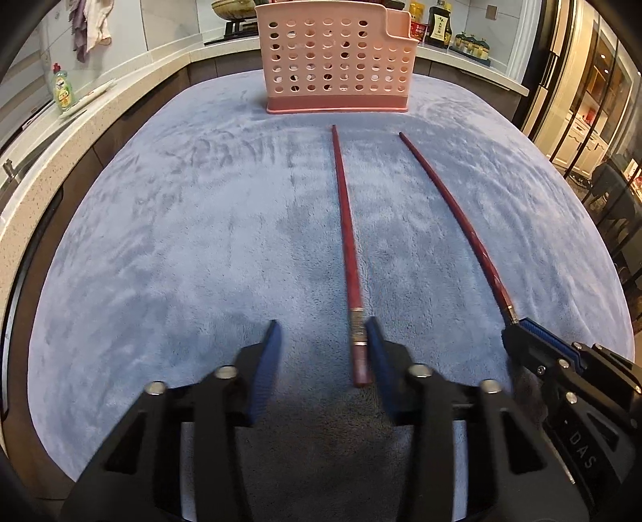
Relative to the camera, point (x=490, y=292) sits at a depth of thirteen centimetres.
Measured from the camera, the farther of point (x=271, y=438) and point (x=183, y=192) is point (x=183, y=192).
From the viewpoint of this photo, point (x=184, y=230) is sixteen centimetres away.
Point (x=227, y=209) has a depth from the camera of seventeen centimetres.
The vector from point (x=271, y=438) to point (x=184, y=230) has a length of fifteen centimetres.
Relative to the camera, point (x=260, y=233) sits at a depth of sixteen centimetres.
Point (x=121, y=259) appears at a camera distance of fourteen centimetres.
